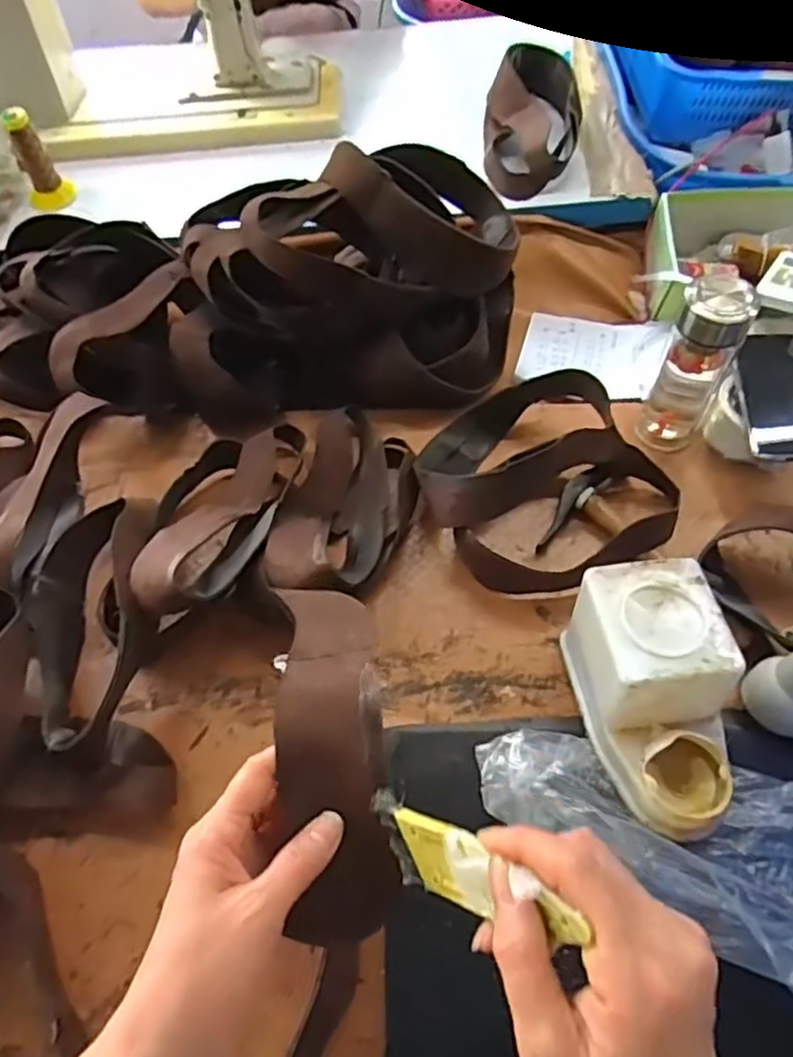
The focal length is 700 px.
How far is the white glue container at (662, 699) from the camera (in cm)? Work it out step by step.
Opposite edges: (613, 565), (703, 838)
True size: about 24.9 cm
Size in the image = sqrt((703 - 613)^2 + (838 - 565)^2) = 287 px
Depth = focal length * true size / size in the image = 700 * 24.9 / 287 = 60.7 cm
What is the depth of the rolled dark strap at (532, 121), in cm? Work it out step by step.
Opposite edges: (542, 46), (521, 201)
True size: about 21.2 cm
Size in the image = sqrt((542 - 521)^2 + (201 - 46)^2) = 156 px
Depth = focal length * true size / size in the image = 700 * 21.2 / 156 = 95.1 cm
